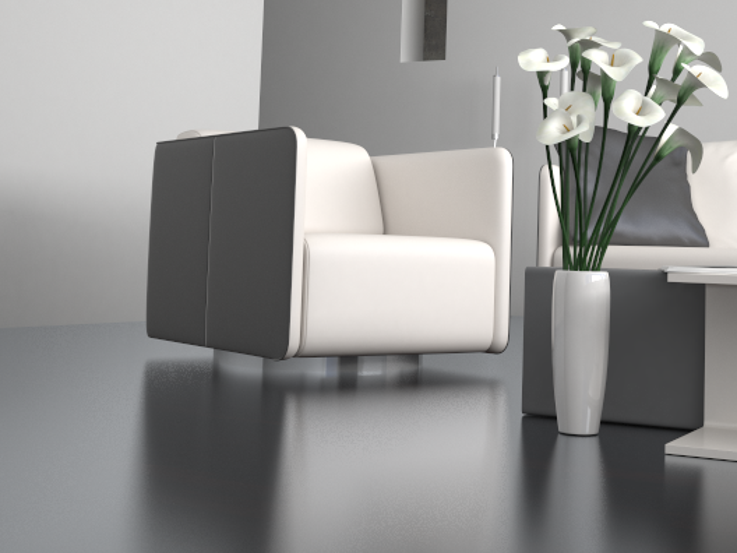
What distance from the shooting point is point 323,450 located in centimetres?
212

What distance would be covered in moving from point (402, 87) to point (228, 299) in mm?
4110

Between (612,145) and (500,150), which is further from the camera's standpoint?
(612,145)

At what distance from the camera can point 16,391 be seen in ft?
9.26

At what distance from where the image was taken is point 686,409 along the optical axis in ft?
8.10

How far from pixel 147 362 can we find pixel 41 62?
1836mm

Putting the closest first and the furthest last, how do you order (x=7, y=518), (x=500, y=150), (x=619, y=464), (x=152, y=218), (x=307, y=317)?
(x=7, y=518)
(x=619, y=464)
(x=307, y=317)
(x=500, y=150)
(x=152, y=218)

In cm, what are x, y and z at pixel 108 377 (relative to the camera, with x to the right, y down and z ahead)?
(-65, 25, 316)

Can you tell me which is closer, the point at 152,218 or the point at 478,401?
the point at 478,401

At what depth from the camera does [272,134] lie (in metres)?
3.29

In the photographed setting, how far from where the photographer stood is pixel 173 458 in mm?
2002

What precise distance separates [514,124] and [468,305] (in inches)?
142

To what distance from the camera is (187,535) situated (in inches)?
58.3

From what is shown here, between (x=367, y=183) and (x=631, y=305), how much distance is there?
5.47 ft

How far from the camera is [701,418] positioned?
246 cm

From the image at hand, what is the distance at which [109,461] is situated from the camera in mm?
1963

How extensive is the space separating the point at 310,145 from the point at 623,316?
1700 mm

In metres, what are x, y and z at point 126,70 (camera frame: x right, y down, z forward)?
(-1.05, -0.90, 5.33)

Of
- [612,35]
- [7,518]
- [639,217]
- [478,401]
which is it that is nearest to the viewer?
[7,518]

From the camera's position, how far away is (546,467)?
2.01 m

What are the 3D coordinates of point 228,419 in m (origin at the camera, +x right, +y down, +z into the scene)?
(-0.27, 0.28, 2.46)

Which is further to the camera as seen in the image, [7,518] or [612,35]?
[612,35]

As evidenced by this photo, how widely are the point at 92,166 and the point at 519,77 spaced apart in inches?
109
